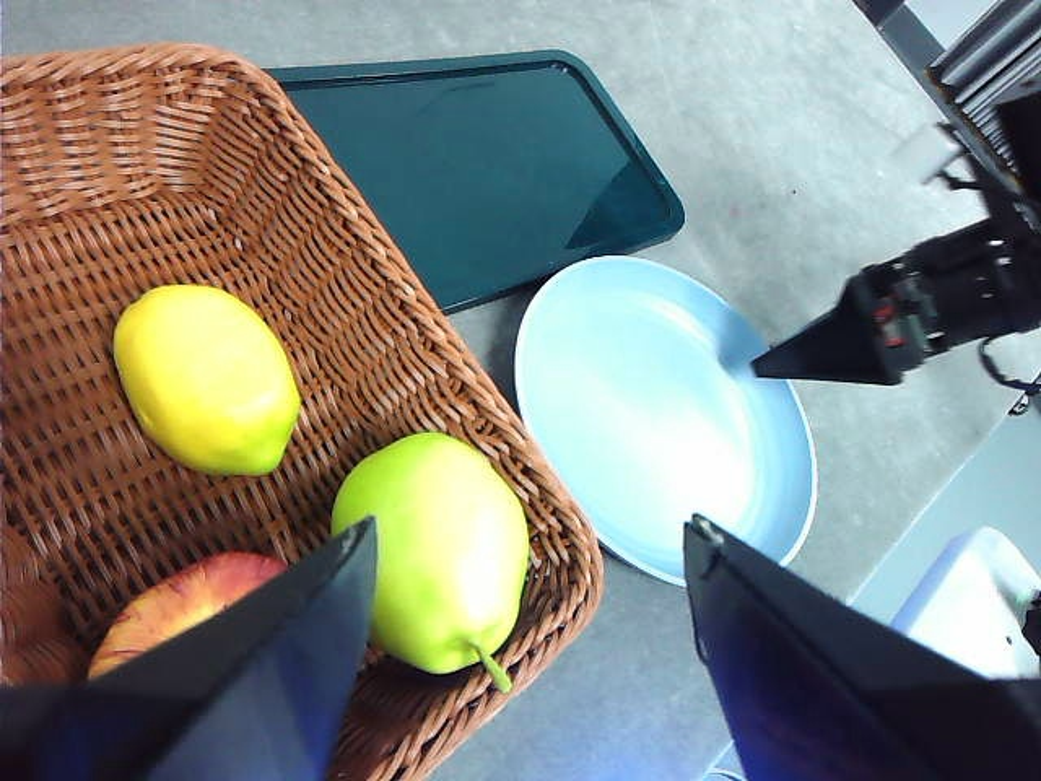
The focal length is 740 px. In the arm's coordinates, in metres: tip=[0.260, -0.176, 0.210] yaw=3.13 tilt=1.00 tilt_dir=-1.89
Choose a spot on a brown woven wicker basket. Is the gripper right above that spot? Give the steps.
Brown woven wicker basket: pixel (197, 147)
Where the gripper would land: (310, 735)
Offset right in the image ≈ -0.095 m
Offset up in the image ≈ 0.234 m
Image right, in the arm's axes = (cos(yaw), sin(yaw)) = (cos(3.13), sin(3.13)) = (-1.000, 0.012)
Image up, in the arm's axes = (-sin(yaw), cos(yaw)) = (-0.012, -1.000)
Move = offset right * image right + offset up * image up = -0.095 * (-1.000, 0.012) + 0.234 * (-0.012, -1.000) = (0.092, -0.235) m
Goal = tip + move = (0.260, -0.176) + (0.092, -0.235) = (0.352, -0.411) m
Length of the move = sqrt(0.092^2 + (-0.235)^2) = 0.252 m
Lined up (within 0.02 m)? 0.252 >= 0.02, so no
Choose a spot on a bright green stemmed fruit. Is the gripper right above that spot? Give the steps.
Bright green stemmed fruit: pixel (436, 545)
Where the gripper would land: (310, 735)
Offset right in the image ≈ 0.018 m
Offset up in the image ≈ 0.048 m
Image right, in the arm's axes = (cos(yaw), sin(yaw)) = (cos(3.13), sin(3.13)) = (-1.000, 0.012)
Image up, in the arm's axes = (-sin(yaw), cos(yaw)) = (-0.012, -1.000)
Move = offset right * image right + offset up * image up = 0.018 * (-1.000, 0.012) + 0.048 * (-0.012, -1.000) = (-0.019, -0.048) m
Goal = tip + move = (0.260, -0.176) + (-0.019, -0.048) = (0.241, -0.224) m
Length of the move = sqrt((-0.019)^2 + (-0.048)^2) = 0.052 m
Lined up (within 0.02 m)? 0.052 >= 0.02, so no
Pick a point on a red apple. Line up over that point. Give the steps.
Red apple: pixel (179, 606)
Where the gripper would land: (310, 735)
Offset right in the image ≈ -0.053 m
Offset up in the image ≈ 0.022 m
Image right, in the arm's axes = (cos(yaw), sin(yaw)) = (cos(3.13), sin(3.13)) = (-1.000, 0.012)
Image up, in the arm's axes = (-sin(yaw), cos(yaw)) = (-0.012, -1.000)
Move = offset right * image right + offset up * image up = -0.053 * (-1.000, 0.012) + 0.022 * (-0.012, -1.000) = (0.053, -0.023) m
Goal = tip + move = (0.260, -0.176) + (0.053, -0.023) = (0.313, -0.199) m
Length of the move = sqrt(0.053^2 + (-0.023)^2) = 0.058 m
Lined up before the move (within 0.02 m)? 0.058 >= 0.02, so no
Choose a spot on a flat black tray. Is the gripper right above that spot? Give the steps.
Flat black tray: pixel (472, 165)
Where the gripper would land: (310, 735)
Offset right in the image ≈ 0.043 m
Offset up in the image ≈ 0.316 m
Image right, in the arm's axes = (cos(yaw), sin(yaw)) = (cos(3.13), sin(3.13)) = (-1.000, 0.012)
Image up, in the arm's axes = (-sin(yaw), cos(yaw)) = (-0.012, -1.000)
Move = offset right * image right + offset up * image up = 0.043 * (-1.000, 0.012) + 0.316 * (-0.012, -1.000) = (-0.047, -0.315) m
Goal = tip + move = (0.260, -0.176) + (-0.047, -0.315) = (0.213, -0.491) m
Length of the move = sqrt((-0.047)^2 + (-0.315)^2) = 0.318 m
Lined up (within 0.02 m)? 0.318 >= 0.02, so no
